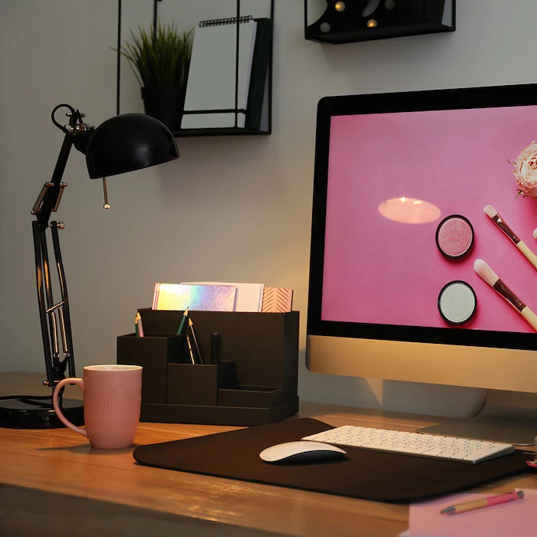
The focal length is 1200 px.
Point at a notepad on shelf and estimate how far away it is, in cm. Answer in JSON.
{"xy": [219, 73], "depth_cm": 202.2}
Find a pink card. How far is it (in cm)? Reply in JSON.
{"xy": [475, 519], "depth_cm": 124.2}
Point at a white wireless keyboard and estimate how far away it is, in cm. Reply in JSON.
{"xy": [414, 443], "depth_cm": 152.5}
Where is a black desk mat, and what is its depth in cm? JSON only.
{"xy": [333, 473], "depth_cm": 138.9}
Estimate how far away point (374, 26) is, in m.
1.852
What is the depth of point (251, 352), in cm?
179.6
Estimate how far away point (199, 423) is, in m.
1.724
